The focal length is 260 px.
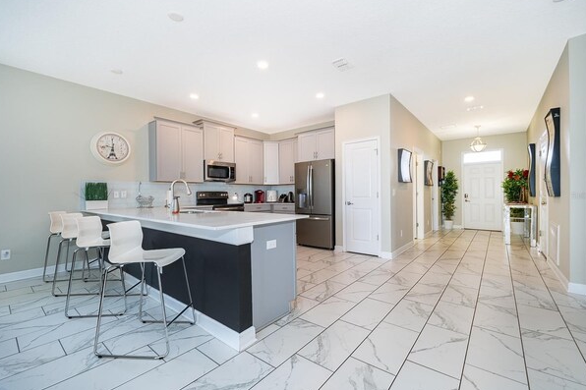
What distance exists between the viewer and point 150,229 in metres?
2.86

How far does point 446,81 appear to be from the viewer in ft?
12.8

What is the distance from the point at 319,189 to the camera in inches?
206

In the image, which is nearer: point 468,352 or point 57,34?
point 468,352

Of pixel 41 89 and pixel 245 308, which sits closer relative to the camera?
pixel 245 308

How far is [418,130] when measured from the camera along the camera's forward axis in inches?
235

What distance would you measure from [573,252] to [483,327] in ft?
5.67

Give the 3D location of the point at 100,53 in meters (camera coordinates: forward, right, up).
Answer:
(3.09, -2.31, 1.70)

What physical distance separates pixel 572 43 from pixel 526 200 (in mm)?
4716

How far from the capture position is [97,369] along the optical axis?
1.68m

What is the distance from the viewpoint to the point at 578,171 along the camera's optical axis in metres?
2.81

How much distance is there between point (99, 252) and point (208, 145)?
283 cm

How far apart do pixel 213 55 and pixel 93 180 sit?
2.80 meters

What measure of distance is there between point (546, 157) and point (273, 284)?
14.6 feet

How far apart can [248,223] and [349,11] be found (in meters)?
2.14

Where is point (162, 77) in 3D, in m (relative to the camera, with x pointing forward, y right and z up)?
(3.70, -1.88, 1.70)

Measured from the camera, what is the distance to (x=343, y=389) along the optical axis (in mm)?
1494

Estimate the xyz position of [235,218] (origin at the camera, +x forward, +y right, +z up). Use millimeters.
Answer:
(2257, -506, -208)

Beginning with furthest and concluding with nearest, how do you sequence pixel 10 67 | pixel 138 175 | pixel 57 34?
pixel 138 175 → pixel 10 67 → pixel 57 34

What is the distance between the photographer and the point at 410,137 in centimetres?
545

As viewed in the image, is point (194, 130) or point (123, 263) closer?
point (123, 263)

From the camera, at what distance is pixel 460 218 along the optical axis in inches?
314

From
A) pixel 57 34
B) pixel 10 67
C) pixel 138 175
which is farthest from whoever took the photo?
pixel 138 175
